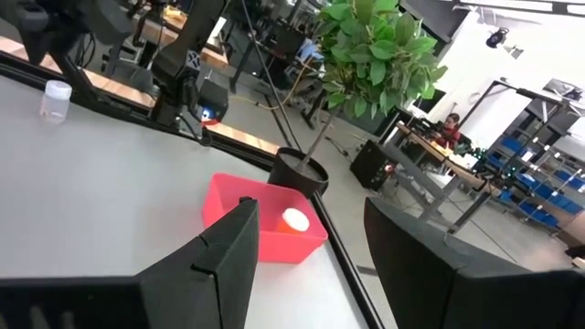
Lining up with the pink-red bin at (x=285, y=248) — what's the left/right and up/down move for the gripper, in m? Left 0.020 meters; down 0.220 meters.
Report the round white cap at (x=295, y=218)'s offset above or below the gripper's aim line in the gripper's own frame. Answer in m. Down 0.195 meters.
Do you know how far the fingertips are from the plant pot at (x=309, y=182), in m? 0.445 meters.
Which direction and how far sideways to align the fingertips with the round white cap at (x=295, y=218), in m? Left 0.005 meters.
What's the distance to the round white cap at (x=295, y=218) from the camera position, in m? 0.471 meters.
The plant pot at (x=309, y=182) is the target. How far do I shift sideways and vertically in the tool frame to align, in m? Right 0.022 meters; down 0.174 meters.
